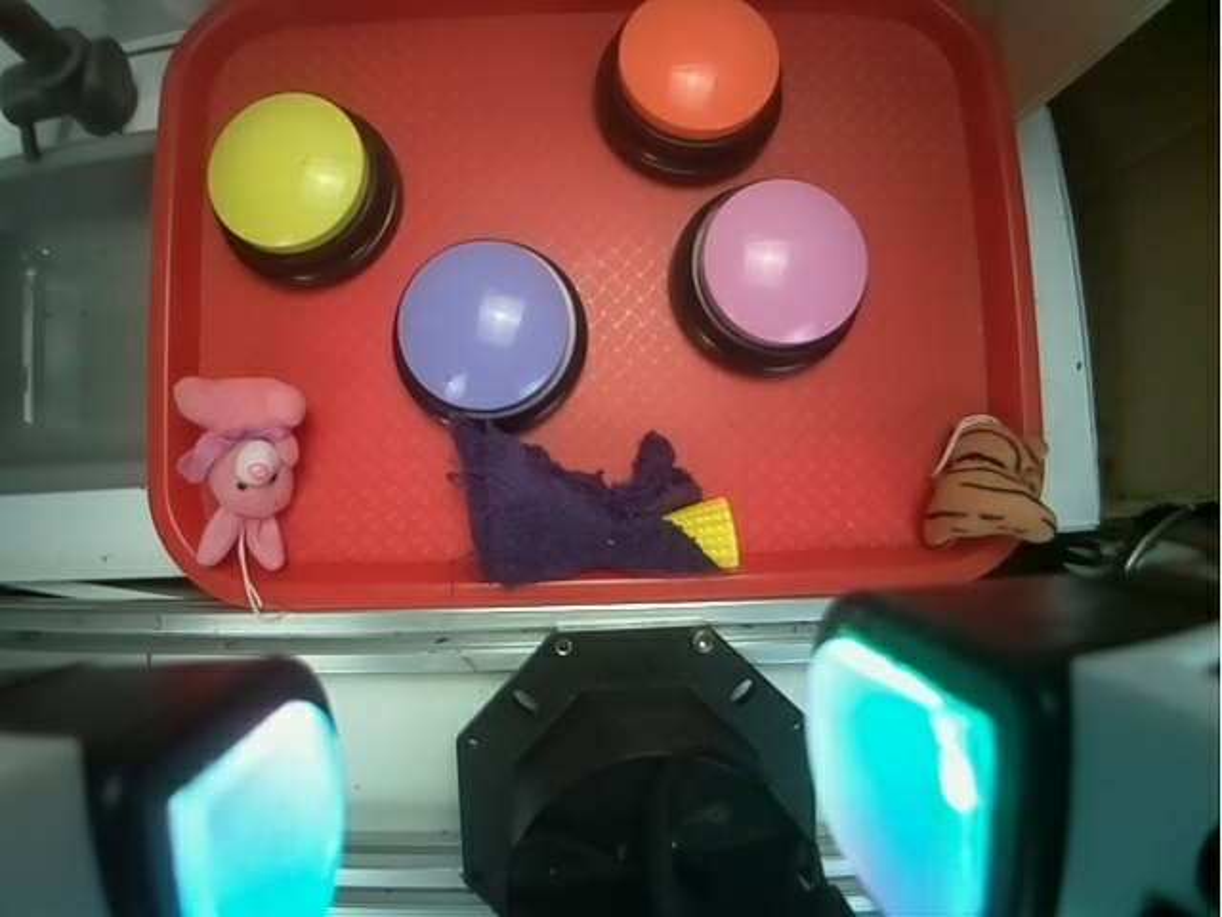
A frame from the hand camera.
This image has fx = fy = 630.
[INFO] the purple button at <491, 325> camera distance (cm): 25.8
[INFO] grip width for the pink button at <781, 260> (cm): 7.2
